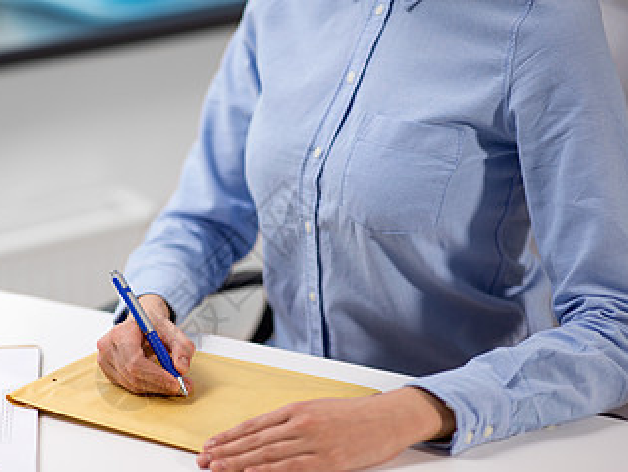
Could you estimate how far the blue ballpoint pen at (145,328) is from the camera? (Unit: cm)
126.4 cm.
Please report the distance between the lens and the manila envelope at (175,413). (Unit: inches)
48.0 in.
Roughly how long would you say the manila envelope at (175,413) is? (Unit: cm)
27.5 cm.
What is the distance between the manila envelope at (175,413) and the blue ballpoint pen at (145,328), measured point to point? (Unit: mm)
81 mm.
